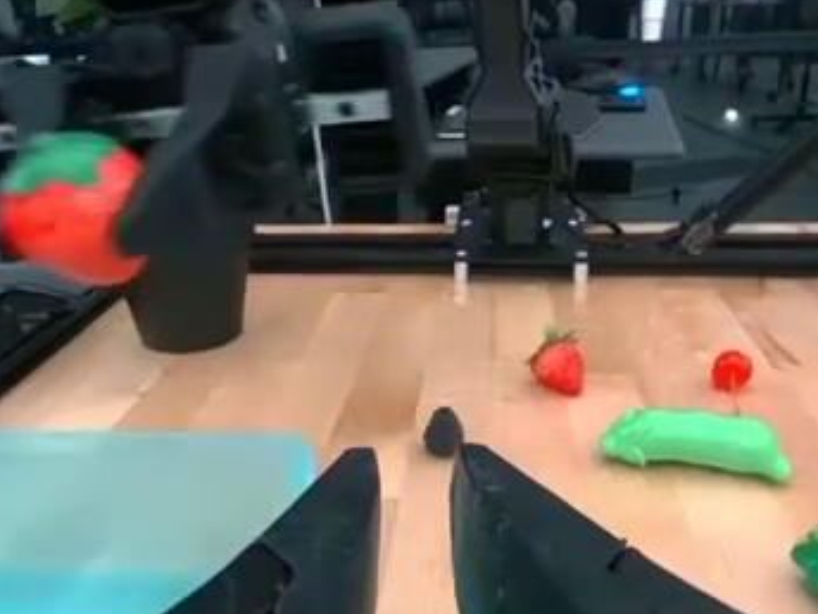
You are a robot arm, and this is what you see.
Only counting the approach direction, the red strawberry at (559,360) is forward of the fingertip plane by 14.6 inches.
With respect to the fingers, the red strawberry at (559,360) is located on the right.
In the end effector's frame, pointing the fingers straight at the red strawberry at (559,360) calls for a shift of 5.0 inches right and 4.8 inches down.
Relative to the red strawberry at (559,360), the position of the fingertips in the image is lower.
